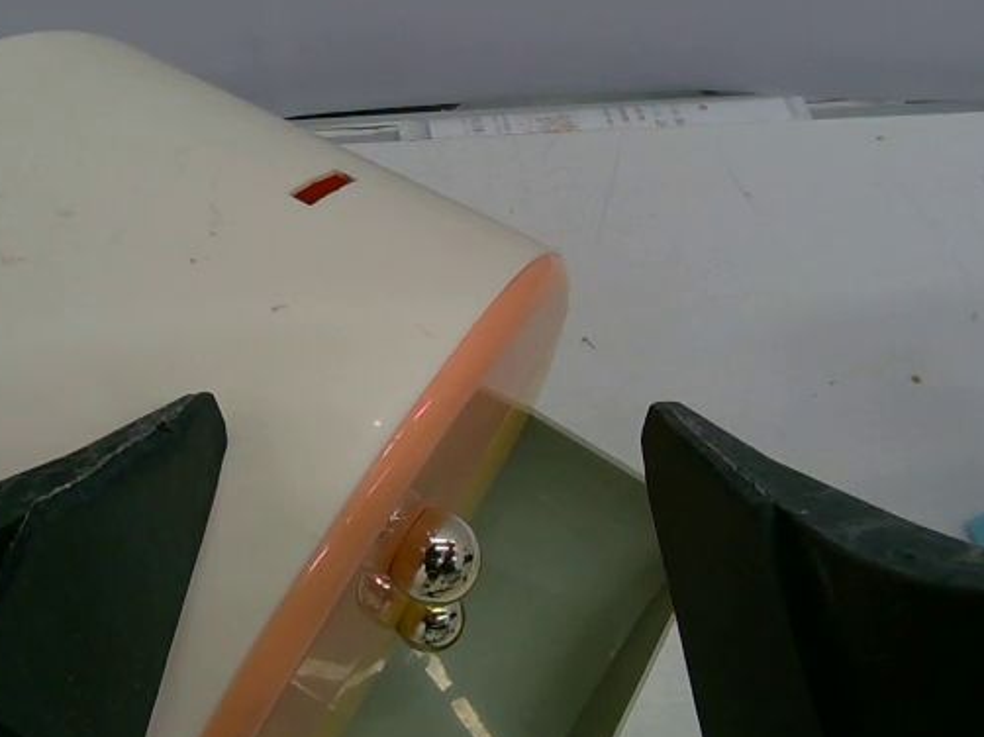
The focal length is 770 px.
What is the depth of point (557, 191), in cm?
51.8
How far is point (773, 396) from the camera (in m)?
0.45
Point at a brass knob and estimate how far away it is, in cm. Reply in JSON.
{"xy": [426, 628], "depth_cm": 23.9}
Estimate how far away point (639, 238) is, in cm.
50.4
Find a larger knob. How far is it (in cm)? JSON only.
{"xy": [436, 567], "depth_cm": 18.2}
